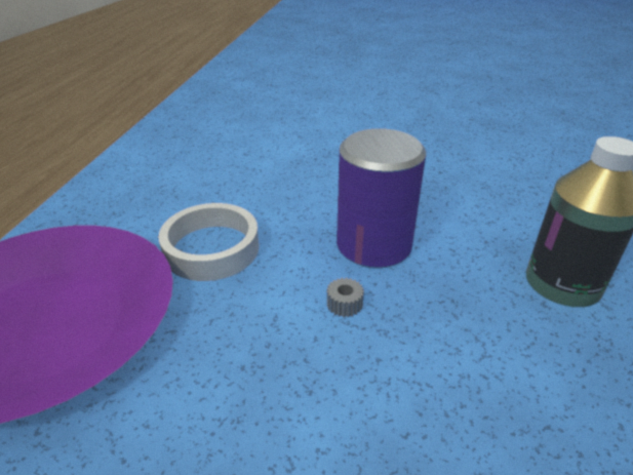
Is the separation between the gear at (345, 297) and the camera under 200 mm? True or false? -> false
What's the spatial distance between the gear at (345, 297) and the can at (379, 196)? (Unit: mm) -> 88 mm
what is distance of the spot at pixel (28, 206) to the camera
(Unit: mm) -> 1732 mm
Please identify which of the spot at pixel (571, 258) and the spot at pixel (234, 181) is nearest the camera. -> the spot at pixel (571, 258)
